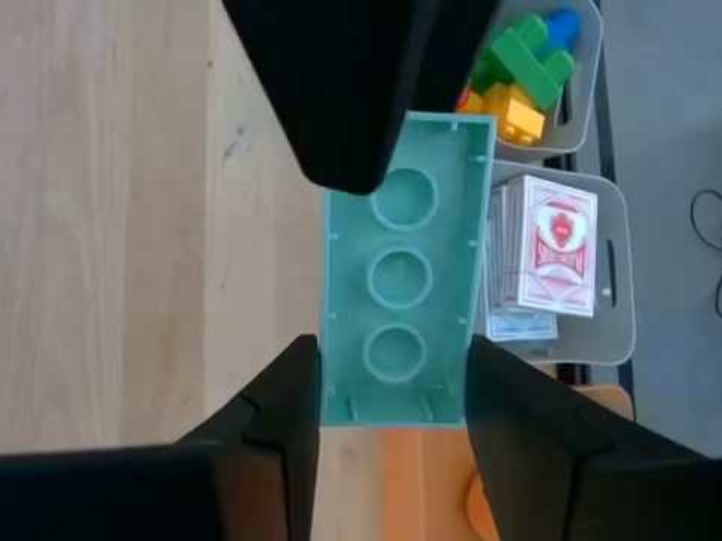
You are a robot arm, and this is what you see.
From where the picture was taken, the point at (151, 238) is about 12.0 inches away.
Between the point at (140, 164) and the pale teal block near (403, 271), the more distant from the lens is the point at (140, 164).
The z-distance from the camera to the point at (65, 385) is 10.9 inches.
